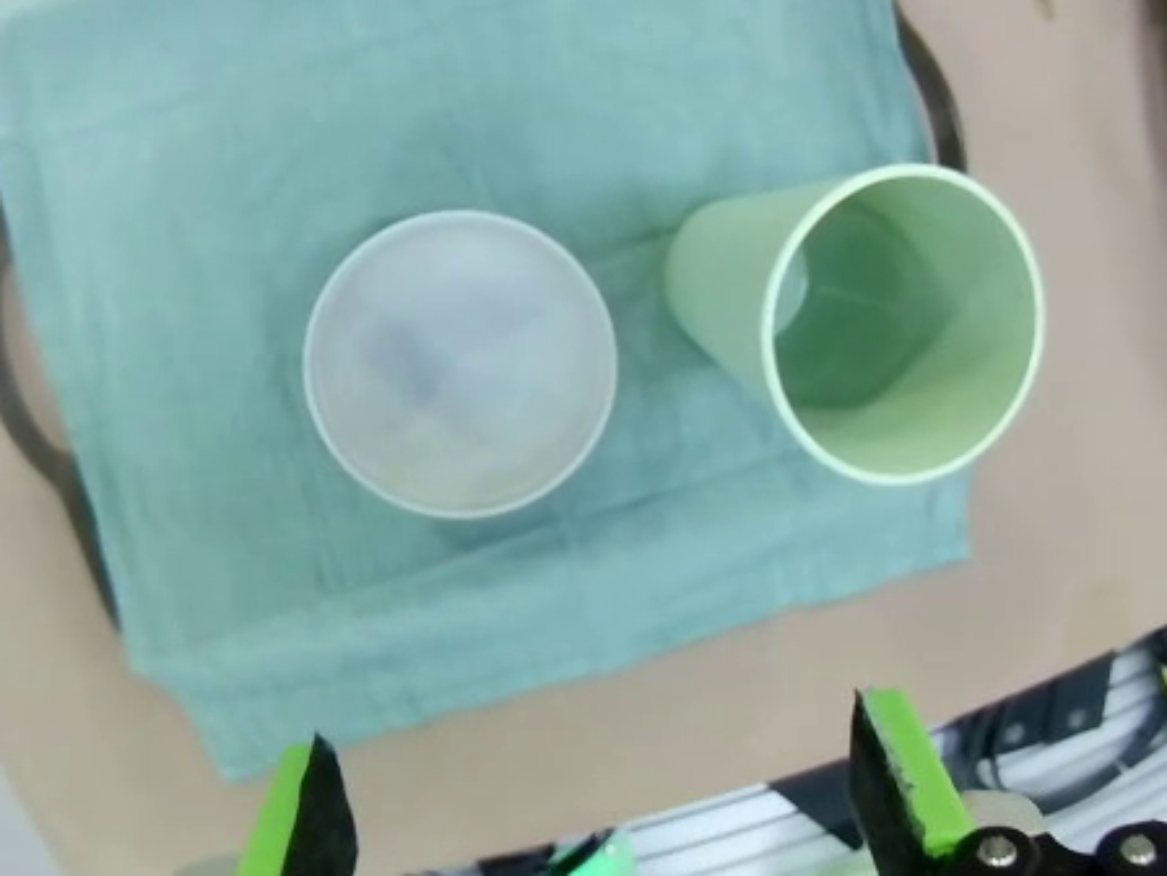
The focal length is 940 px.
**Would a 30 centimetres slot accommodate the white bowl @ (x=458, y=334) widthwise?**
yep

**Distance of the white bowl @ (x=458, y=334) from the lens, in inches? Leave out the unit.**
14.8

